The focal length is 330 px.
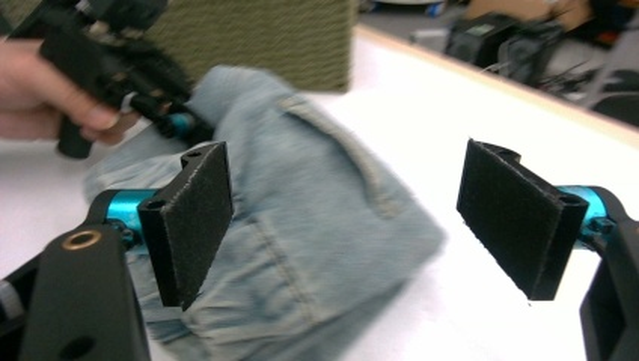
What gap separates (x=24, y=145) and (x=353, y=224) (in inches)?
13.36

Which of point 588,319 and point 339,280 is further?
point 339,280

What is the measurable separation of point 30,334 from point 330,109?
0.340 meters

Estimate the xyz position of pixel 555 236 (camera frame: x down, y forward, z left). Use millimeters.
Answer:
(13, 72, -52)

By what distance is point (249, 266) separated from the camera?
0.177 m

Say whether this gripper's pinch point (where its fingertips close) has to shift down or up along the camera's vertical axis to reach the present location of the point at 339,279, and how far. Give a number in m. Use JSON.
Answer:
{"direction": "down", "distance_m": 0.047}

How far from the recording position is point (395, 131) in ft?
1.098

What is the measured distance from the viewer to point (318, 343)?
17.6 centimetres

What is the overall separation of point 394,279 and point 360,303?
2.3 cm

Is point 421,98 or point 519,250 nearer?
point 519,250

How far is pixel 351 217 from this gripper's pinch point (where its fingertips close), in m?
0.079

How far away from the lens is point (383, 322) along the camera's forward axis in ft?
0.637

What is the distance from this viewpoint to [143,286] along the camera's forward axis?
0.590ft

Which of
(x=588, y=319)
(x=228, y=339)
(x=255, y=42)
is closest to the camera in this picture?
(x=588, y=319)

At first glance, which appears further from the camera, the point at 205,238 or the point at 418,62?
the point at 418,62

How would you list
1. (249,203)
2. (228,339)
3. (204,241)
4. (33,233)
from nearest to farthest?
(204,241), (228,339), (249,203), (33,233)

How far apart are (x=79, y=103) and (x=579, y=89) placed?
213.3cm

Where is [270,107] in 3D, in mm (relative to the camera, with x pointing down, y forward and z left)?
(-48, 217, 32)

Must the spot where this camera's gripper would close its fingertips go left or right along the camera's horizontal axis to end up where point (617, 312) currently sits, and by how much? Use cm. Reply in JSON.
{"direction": "right", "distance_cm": 4.7}

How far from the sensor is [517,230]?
0.277 feet

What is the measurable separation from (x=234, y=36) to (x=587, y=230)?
358mm

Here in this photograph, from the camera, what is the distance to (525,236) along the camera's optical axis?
0.267ft

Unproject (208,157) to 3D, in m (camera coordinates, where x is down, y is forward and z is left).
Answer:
(-0.007, 0.094, 0.032)

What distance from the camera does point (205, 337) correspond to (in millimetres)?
170

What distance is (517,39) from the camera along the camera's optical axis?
1.468m

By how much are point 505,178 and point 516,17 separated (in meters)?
1.929

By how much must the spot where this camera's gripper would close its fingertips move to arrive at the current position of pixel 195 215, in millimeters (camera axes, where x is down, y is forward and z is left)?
(3, -28, 41)
